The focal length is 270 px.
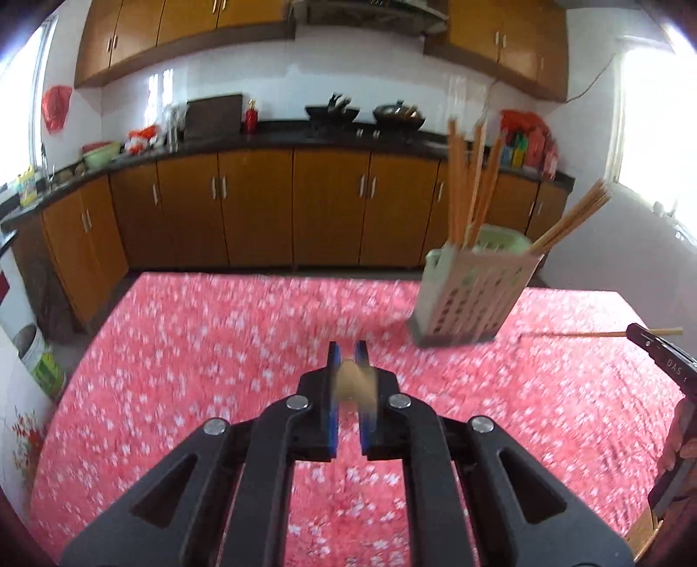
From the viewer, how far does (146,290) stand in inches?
14.12

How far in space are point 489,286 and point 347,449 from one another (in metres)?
0.229

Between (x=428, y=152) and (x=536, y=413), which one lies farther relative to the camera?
(x=428, y=152)

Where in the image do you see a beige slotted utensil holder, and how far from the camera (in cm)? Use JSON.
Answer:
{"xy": [473, 292], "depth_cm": 27.8}

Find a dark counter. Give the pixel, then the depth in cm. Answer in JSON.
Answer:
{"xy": [283, 138], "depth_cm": 122.1}

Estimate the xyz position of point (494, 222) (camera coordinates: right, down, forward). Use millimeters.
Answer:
(951, -404, 1522)

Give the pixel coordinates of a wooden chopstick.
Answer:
[355,382]

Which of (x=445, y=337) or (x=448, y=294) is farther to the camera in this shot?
(x=445, y=337)

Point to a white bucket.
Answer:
[39,358]

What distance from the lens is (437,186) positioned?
1358 millimetres

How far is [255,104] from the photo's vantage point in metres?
1.429

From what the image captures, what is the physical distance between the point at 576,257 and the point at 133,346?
7.584ft

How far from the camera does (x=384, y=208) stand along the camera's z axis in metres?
1.406

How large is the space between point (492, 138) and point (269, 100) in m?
1.722

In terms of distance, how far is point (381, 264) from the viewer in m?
1.629

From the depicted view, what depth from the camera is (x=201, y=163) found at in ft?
3.666

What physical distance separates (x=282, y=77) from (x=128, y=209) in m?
1.290

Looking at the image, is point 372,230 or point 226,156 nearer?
point 226,156

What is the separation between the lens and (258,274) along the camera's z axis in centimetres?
154.5

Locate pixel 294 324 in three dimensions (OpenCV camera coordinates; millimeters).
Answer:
(-69, 51, 341)

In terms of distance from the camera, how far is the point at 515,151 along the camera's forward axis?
5.152 feet

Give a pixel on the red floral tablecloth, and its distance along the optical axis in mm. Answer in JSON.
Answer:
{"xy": [196, 349], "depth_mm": 284}
